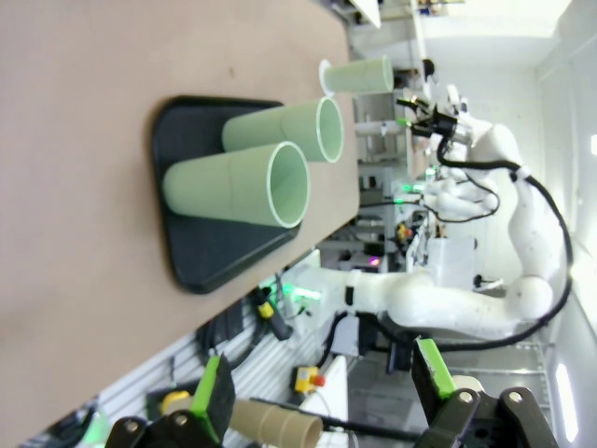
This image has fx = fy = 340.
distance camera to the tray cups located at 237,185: 0.320 meters
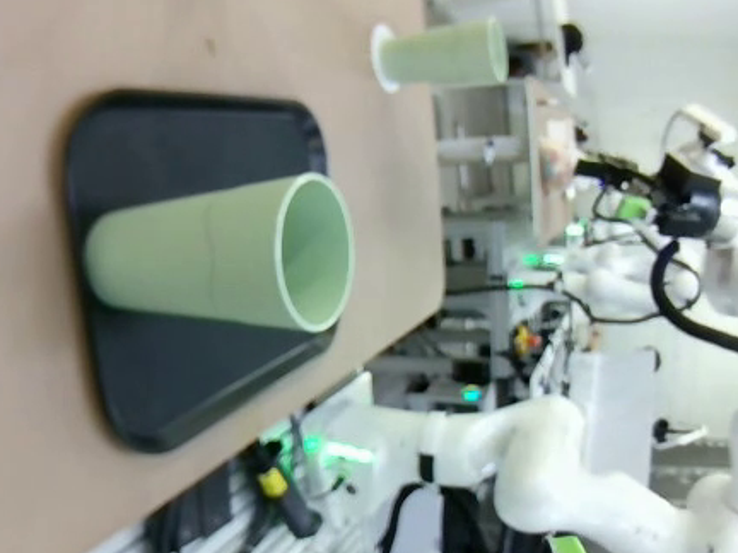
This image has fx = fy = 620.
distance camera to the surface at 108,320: 0.398 meters
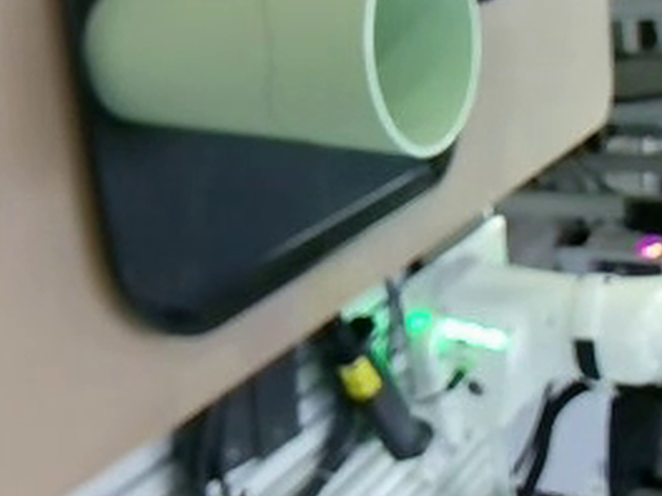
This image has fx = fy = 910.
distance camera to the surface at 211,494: 0.714 meters
